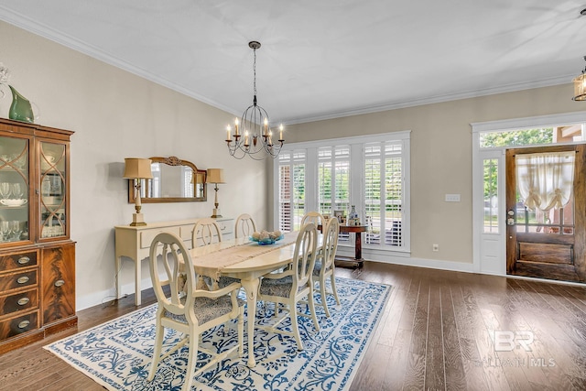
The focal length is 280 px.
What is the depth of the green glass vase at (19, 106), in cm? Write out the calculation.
Edges: (11, 85), (11, 119)
Physical size ≈ 29.8 cm
Apparent size = 119 - 85 = 34 px
Depth = focal length · physical size / apparent size = 280 · 29.8 / 34 = 245.4 cm
